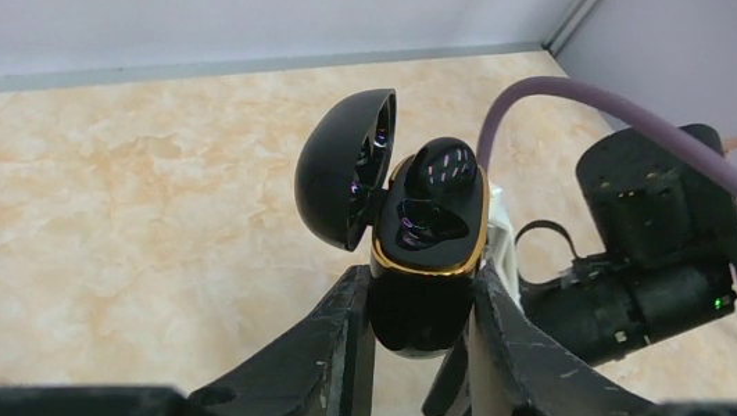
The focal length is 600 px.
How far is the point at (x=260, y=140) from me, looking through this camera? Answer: 59.4 cm.
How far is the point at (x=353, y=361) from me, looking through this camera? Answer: 9.7 cm.
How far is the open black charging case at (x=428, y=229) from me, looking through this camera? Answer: 12.1 cm.
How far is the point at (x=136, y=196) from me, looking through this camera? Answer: 50.6 cm.
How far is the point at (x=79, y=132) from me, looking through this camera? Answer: 52.2 cm.
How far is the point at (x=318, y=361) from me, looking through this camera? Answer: 8.8 cm.
